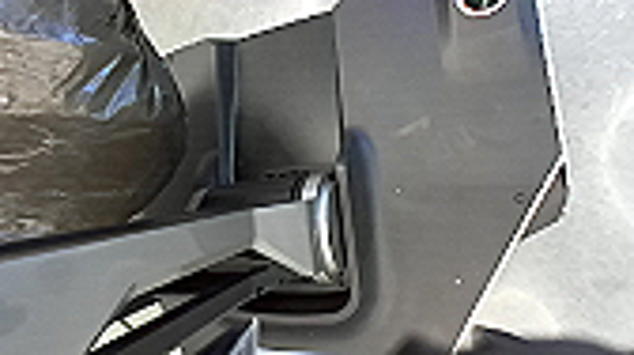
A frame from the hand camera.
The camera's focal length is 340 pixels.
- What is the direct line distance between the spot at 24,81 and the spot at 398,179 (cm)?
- about 33.6 cm
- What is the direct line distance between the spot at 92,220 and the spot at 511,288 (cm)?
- about 63.4 cm
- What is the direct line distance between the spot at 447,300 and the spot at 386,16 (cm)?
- about 32.9 cm
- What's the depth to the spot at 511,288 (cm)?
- about 59.5 cm
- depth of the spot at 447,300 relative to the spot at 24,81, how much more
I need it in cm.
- about 11.3 cm
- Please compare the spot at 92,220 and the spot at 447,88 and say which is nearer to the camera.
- the spot at 92,220
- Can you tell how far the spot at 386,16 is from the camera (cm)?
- about 41.0 cm
